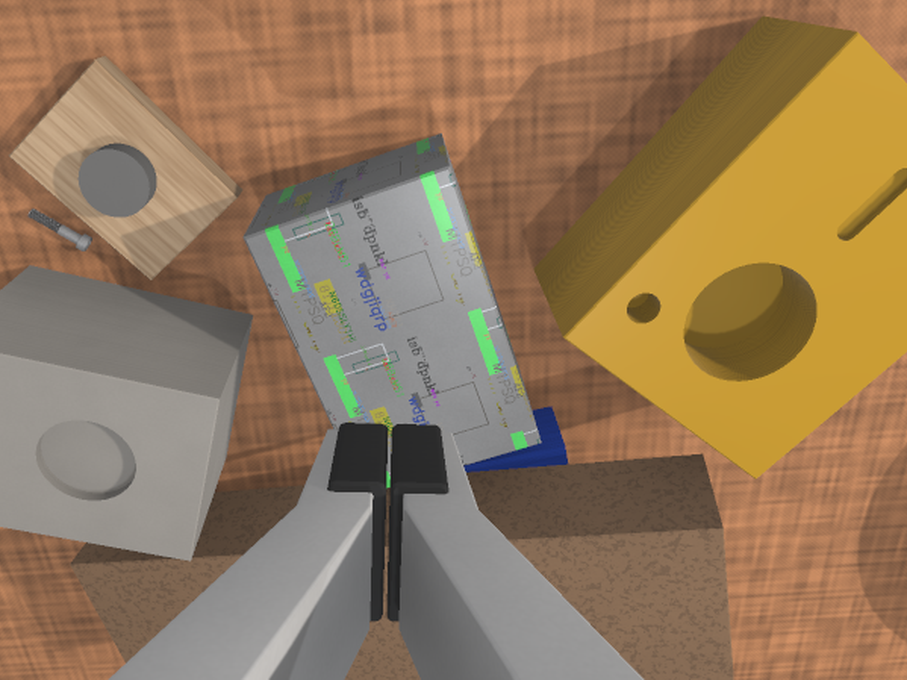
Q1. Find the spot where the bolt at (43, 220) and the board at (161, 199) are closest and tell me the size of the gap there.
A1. around 7 mm

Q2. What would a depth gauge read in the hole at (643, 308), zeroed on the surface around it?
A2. around 12 mm

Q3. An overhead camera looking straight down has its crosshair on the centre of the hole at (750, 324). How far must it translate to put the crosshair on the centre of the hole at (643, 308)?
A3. around 35 mm

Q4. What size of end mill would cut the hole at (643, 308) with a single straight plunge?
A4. around 11 mm

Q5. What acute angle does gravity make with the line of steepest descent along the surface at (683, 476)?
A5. around 0 degrees

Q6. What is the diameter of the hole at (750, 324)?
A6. around 42 mm

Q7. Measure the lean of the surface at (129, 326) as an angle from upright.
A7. around 0 degrees

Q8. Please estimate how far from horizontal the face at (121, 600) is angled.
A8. around 11 degrees

